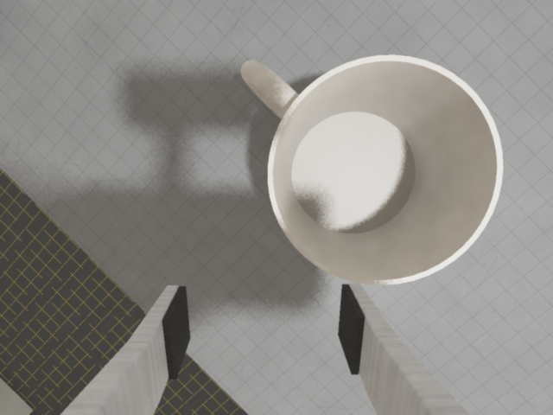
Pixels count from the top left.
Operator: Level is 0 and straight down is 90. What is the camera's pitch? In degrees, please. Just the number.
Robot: 81
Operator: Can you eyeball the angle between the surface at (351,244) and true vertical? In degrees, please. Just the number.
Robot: 5
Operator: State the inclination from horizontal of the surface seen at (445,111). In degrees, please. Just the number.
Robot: 88
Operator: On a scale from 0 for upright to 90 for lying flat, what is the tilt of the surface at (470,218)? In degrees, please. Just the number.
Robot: 0
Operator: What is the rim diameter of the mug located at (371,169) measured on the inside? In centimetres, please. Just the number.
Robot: 9.2
